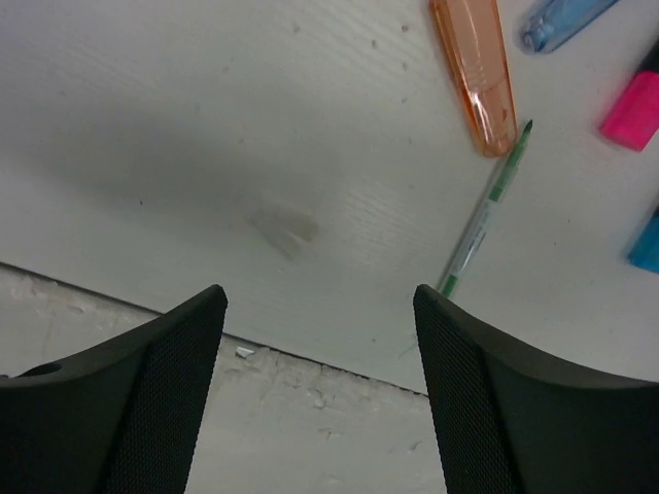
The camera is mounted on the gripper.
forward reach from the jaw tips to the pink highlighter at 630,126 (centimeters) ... 10.3
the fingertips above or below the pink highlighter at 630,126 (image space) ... below
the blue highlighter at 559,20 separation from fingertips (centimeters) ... 17.6
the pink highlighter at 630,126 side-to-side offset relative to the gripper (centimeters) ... right by 16.2
